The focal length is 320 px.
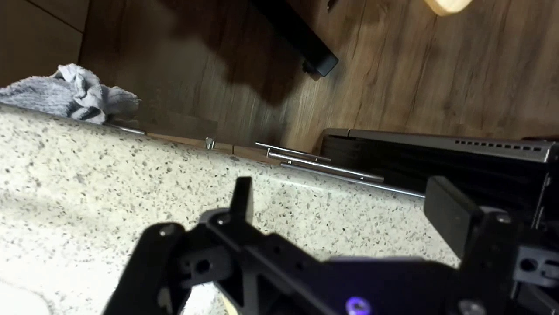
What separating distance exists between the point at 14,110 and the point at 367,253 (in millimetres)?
355

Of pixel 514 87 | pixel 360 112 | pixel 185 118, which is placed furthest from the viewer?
pixel 514 87

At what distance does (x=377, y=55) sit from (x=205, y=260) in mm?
1260

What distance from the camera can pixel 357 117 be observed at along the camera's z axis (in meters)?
1.224

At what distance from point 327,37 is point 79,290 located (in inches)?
43.94

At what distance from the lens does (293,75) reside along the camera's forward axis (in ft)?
3.701

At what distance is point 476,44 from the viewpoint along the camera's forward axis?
4.237 feet

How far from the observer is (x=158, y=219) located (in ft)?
0.975

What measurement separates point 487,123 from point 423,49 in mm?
411

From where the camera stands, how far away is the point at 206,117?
108.4 cm

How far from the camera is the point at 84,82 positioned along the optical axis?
34.6 centimetres

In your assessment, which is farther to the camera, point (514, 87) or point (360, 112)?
point (514, 87)

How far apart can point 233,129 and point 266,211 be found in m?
0.821

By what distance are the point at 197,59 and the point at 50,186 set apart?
0.859 meters

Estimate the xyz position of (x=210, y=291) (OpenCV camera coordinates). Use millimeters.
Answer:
(-68, 128, 309)

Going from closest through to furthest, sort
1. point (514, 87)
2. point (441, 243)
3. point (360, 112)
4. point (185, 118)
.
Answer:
point (441, 243) → point (185, 118) → point (360, 112) → point (514, 87)

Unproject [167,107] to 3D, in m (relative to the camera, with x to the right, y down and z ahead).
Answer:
(-0.374, -0.166, 1.055)

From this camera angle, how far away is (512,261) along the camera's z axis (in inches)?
3.43

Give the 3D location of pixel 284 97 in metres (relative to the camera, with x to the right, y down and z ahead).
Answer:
(0.010, -0.213, 1.129)

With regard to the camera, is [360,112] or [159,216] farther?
[360,112]

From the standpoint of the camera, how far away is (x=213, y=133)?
3.587ft

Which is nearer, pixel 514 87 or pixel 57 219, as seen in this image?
pixel 57 219

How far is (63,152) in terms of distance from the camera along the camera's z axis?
281 mm
